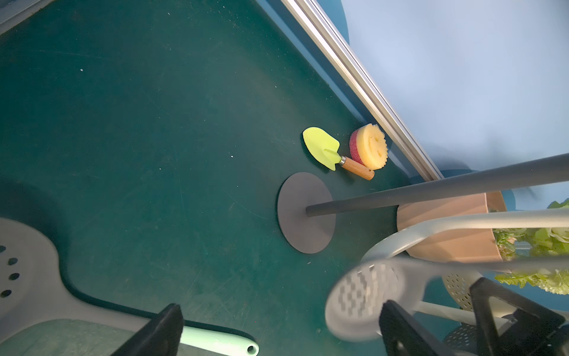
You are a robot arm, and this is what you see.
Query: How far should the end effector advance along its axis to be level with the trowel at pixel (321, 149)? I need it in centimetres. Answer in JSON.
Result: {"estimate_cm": 33.2}
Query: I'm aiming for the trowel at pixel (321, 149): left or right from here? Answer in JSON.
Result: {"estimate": "right"}
